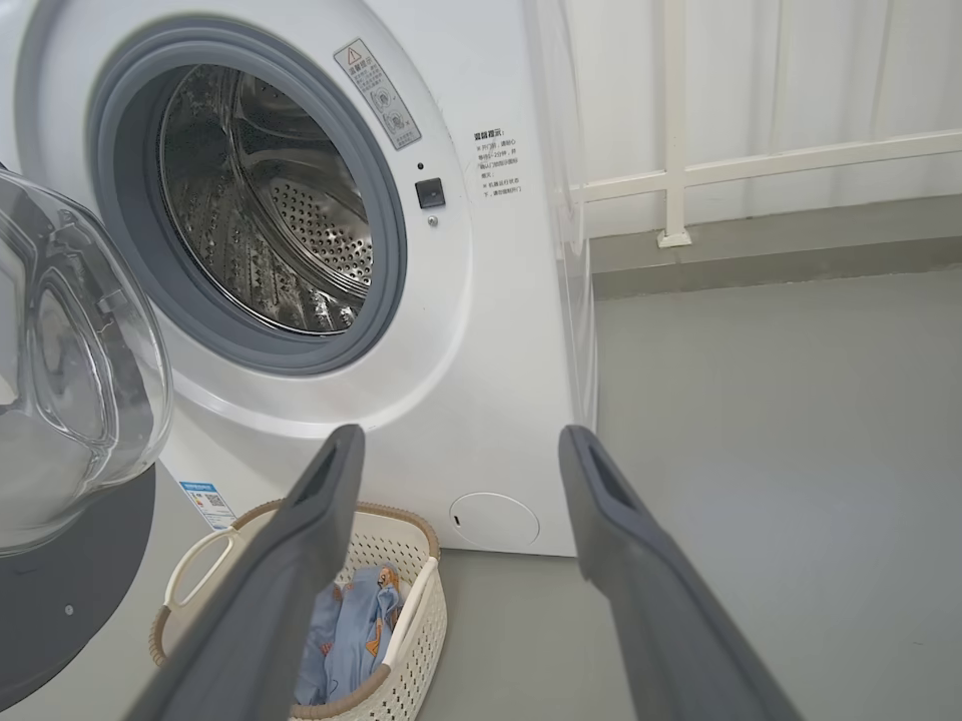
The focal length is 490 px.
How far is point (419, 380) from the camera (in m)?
0.48
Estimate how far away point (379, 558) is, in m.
0.56
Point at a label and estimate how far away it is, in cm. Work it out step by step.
Pixel: (354, 58)
Endpoints: (347, 46), (411, 142)
Apparent size = √((411 − 347)² + (142 − 46)²) = 115 px
True size ≈ 7.7 cm
Distance from the camera = focal length × true size / apparent size = 490 × 7.7 / 115 = 32.8 cm
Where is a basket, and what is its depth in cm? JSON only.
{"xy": [394, 537], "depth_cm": 53.6}
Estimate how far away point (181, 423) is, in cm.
59.5
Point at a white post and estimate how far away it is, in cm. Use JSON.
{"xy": [674, 236], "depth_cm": 100.5}
